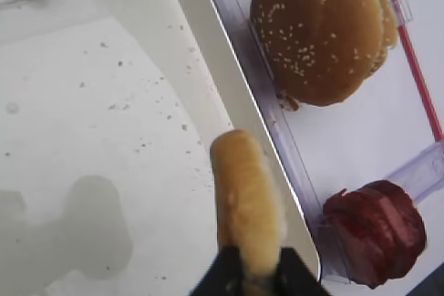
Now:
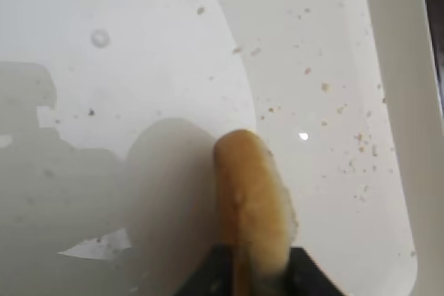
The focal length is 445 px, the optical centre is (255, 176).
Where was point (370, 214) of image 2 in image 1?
hidden
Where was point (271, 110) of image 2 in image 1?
[143, 145]
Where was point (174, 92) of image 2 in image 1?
[67, 138]
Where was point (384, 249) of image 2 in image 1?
hidden
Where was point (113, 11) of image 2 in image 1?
[19, 90]
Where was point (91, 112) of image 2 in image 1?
[7, 155]
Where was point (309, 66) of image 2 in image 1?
[169, 114]
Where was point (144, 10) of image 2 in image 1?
[41, 88]
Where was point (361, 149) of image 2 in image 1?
hidden
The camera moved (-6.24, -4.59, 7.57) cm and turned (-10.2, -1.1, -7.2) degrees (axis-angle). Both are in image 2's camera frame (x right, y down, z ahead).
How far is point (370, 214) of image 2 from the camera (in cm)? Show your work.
Match in image 1: hidden, so can't triangulate
Depth by eye ≈ 22.3 cm
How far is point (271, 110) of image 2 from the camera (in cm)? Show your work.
Match in image 1: (143, 145)
Lens distortion: small
With the camera's turn undone = (143, 145) rotated by (10.2, 1.1, 7.2) degrees = (159, 50)
Disparity in x = 159 - 271 = -112 px
Pixels from centre = 159 - 255 = -96 px
Depth = (focal length * move right - pixels from centre * move ahead) / disparity = (445 * (-6.24) - (-96) * 7.57) / (-112) = (-2776.8 - (-726.72)) / (-112) = -2050.08 / (-112) = 18.3 cm
